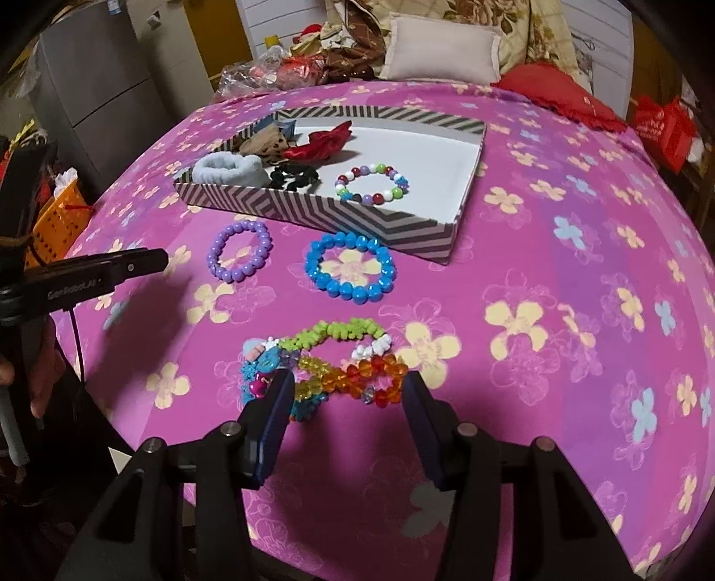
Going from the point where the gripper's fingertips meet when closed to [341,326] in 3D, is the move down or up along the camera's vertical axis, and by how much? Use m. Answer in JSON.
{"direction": "up", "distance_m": 0.025}

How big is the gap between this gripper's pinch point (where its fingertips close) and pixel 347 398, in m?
0.016

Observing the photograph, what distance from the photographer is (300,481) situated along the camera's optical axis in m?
0.118

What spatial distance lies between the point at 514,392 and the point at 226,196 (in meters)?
0.283

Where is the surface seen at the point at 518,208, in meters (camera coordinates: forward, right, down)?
(0.201, 0.158, -0.089)

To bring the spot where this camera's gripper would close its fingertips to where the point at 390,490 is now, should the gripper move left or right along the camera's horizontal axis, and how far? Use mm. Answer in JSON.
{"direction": "right", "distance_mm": 21}

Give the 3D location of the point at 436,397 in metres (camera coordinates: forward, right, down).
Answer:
(0.132, 0.048, 0.048)

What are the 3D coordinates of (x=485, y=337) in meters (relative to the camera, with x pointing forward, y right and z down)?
(0.145, 0.082, 0.018)

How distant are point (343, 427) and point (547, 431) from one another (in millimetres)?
113

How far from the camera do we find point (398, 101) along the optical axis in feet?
1.314

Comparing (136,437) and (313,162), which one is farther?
(313,162)

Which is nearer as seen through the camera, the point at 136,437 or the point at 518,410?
the point at 518,410

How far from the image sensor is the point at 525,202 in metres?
0.204

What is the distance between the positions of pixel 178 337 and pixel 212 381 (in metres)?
0.054

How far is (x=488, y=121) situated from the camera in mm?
326

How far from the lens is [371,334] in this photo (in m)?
0.151

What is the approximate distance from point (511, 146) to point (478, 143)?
0.060 meters

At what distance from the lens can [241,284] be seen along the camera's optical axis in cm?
19.9

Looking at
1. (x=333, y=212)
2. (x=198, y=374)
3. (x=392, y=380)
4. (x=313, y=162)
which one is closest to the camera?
(x=392, y=380)

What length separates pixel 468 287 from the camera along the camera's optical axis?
16.5 centimetres

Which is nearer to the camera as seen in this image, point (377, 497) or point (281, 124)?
point (377, 497)

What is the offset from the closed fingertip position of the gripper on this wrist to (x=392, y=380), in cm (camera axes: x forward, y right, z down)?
(0.7, 2.3, 0.2)

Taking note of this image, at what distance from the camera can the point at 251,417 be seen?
0.270 feet

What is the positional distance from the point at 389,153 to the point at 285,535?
35.0cm

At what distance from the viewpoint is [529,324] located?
0.142 metres

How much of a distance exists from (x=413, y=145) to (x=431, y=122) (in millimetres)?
47

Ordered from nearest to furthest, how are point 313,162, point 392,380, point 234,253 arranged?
point 392,380
point 234,253
point 313,162
